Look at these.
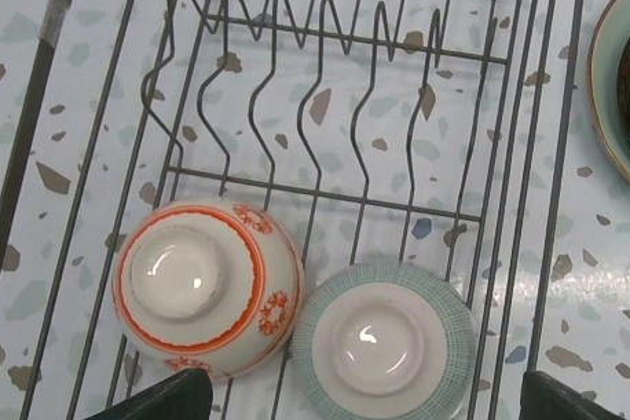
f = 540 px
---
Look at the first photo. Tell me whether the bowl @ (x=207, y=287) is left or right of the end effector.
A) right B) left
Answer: B
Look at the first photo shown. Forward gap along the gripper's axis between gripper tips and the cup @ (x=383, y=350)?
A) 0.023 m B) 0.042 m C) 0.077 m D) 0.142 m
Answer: C
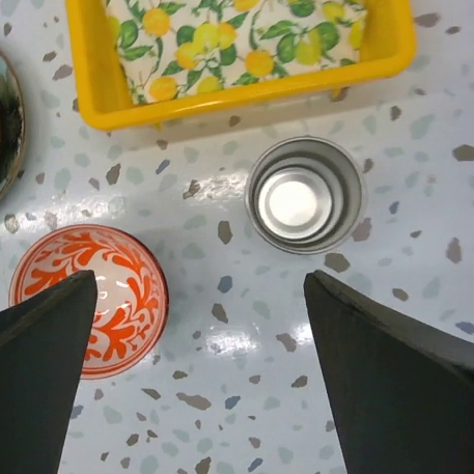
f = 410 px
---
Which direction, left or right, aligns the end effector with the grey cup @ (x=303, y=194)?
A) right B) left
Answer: A
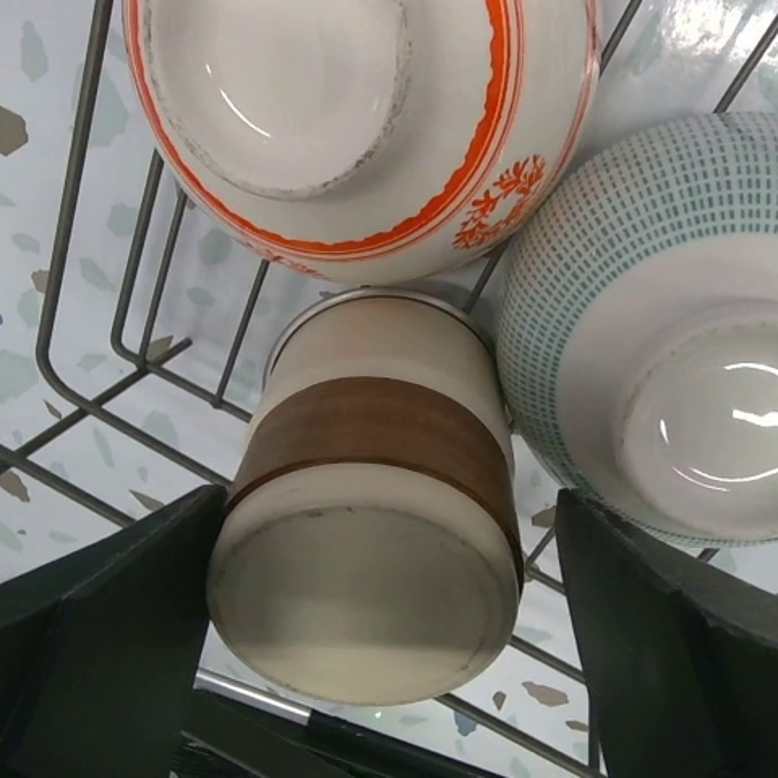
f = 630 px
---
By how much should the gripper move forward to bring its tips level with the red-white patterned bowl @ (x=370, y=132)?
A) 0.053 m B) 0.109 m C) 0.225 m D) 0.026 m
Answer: D
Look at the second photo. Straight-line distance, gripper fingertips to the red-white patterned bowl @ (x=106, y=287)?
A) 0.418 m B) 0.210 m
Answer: B
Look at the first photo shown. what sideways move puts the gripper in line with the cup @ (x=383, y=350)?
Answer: Right by 0.003 m.
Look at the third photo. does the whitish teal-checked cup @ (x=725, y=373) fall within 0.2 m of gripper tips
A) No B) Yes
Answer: B
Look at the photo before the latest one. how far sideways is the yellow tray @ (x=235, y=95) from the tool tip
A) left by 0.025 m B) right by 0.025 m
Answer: B
